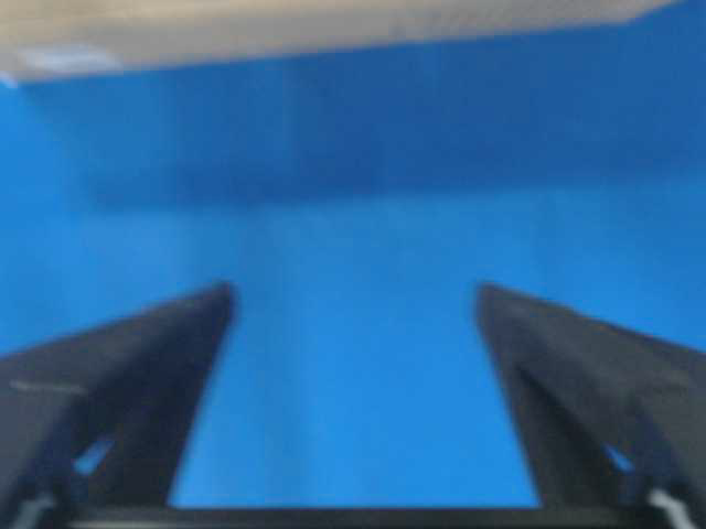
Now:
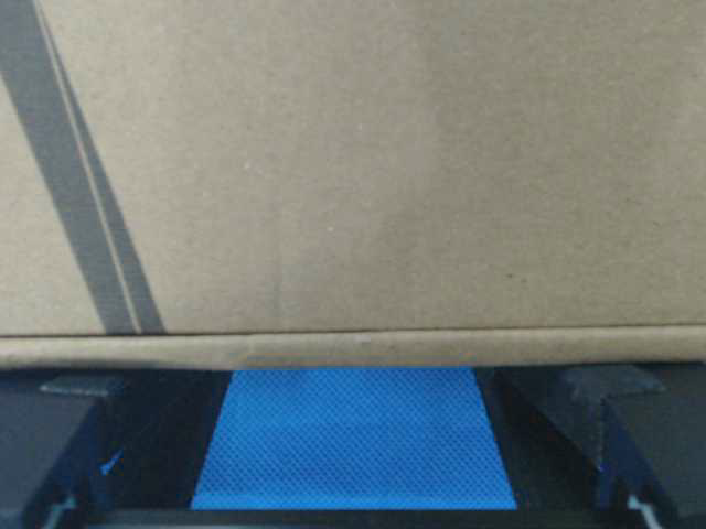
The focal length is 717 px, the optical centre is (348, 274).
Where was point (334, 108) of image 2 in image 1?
out of view
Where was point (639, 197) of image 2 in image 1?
out of view
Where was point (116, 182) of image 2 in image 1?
out of view
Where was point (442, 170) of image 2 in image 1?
out of view
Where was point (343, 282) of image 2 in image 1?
out of view
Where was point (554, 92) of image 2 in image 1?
out of view
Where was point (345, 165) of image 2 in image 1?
out of view
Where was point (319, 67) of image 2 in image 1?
out of view
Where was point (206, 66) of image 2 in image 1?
out of view
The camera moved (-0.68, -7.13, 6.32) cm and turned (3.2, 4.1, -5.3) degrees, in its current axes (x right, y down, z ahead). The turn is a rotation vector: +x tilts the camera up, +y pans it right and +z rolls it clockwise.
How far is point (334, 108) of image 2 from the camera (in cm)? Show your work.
Same point in image 1: out of view, so can't triangulate
Depth: about 7.8 cm
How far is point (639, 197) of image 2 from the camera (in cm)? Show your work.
Same point in image 1: out of view, so can't triangulate
Depth: about 8.4 cm
